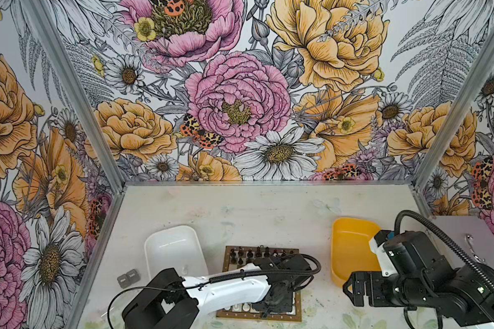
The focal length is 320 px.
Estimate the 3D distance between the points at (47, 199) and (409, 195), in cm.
123.1
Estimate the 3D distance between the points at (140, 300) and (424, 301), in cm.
45.2
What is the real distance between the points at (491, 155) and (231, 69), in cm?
80.3
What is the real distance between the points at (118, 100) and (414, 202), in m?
1.12
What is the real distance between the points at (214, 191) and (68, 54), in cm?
62.7
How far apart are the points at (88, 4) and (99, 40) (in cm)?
8.8
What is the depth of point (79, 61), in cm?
92.1
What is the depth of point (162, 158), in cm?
120.4
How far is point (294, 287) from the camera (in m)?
0.71
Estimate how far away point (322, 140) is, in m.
1.14
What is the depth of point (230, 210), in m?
1.16
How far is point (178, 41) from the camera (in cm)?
89.0
